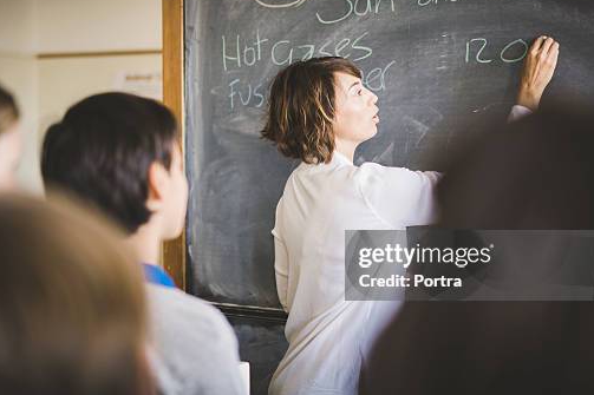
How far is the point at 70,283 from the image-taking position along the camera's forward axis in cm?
52

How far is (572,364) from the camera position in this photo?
1.94 ft

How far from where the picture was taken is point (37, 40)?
9.43ft

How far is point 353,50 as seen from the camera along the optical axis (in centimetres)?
209

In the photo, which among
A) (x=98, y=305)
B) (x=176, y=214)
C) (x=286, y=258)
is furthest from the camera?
(x=286, y=258)

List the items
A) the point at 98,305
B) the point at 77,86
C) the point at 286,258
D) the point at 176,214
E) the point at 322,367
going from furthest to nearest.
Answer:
1. the point at 77,86
2. the point at 286,258
3. the point at 322,367
4. the point at 176,214
5. the point at 98,305

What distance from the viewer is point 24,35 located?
9.37 ft

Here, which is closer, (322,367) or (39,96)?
(322,367)

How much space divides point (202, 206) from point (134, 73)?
68 centimetres

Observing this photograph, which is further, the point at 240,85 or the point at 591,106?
the point at 240,85

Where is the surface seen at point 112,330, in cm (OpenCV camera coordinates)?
(-15, 11, 53)

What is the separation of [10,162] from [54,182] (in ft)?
0.27

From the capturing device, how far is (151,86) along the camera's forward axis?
2.62m

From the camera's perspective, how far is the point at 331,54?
6.96ft

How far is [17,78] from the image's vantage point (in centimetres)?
285

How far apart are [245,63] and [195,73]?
20 centimetres

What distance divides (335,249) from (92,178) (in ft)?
2.69

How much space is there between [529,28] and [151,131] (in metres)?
1.23

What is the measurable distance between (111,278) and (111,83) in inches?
91.3

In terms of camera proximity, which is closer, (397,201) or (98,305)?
(98,305)

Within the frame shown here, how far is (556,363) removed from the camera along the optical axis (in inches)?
23.2

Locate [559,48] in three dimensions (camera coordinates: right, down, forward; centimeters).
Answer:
(71, -40, 181)

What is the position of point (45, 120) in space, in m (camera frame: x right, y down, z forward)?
(-1.11, -0.34, 2.92)
